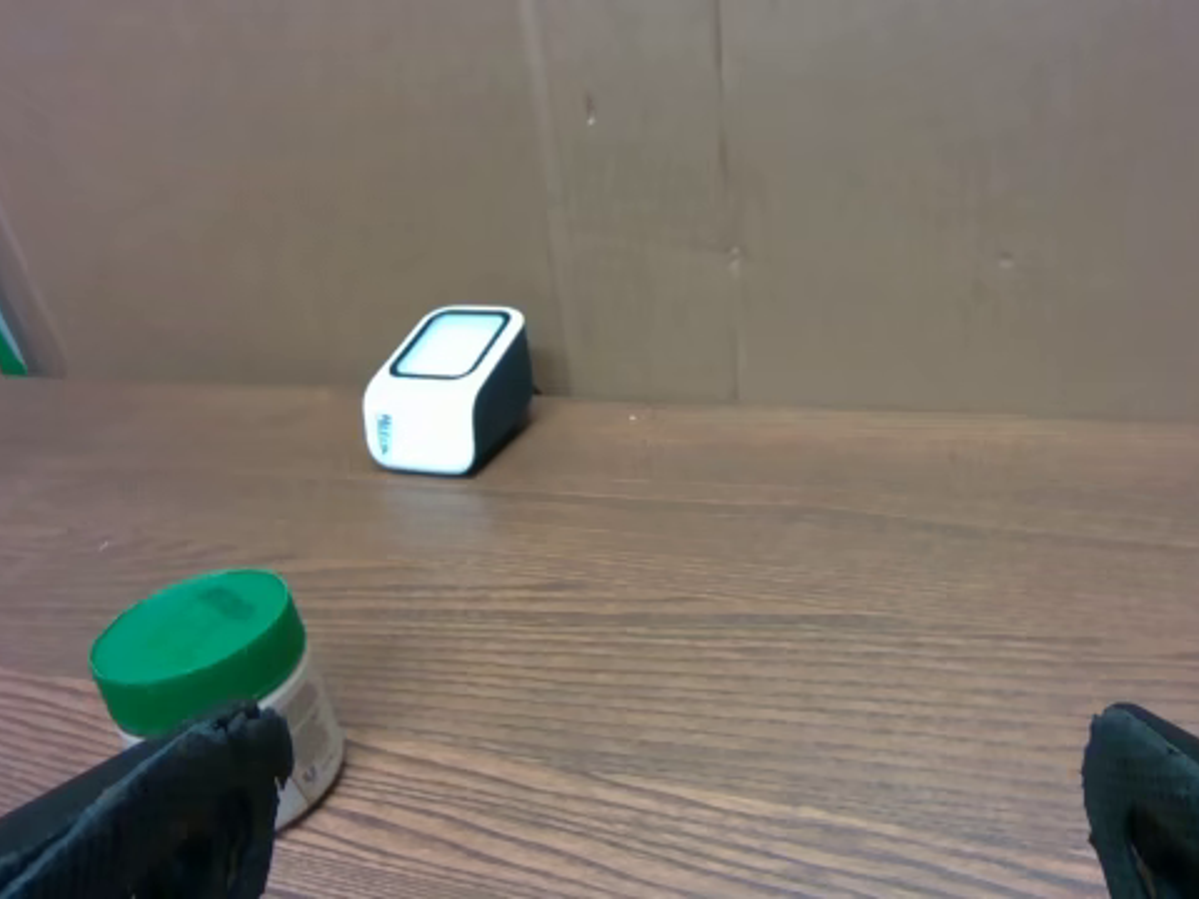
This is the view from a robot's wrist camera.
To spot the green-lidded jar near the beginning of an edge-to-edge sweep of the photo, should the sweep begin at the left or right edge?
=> Left
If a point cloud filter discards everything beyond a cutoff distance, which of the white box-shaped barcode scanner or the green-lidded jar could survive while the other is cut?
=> The green-lidded jar
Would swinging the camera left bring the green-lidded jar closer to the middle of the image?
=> Yes
